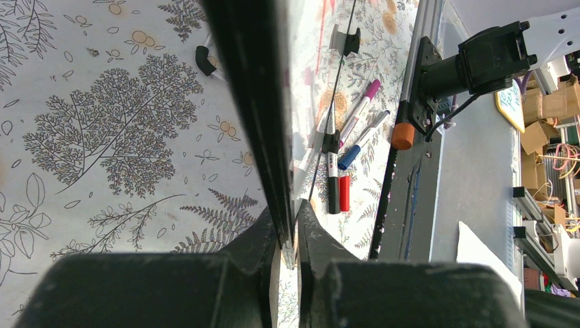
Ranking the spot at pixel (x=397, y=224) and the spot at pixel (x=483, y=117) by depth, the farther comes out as the spot at pixel (x=483, y=117).
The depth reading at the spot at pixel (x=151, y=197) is 0.218 meters.
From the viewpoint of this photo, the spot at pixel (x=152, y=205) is 0.217 meters away.
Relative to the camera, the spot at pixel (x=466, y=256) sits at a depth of 0.519 meters.
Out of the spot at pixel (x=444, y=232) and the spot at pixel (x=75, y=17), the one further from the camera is the spot at pixel (x=444, y=232).
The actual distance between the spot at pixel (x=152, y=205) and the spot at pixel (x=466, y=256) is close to 0.529 meters.
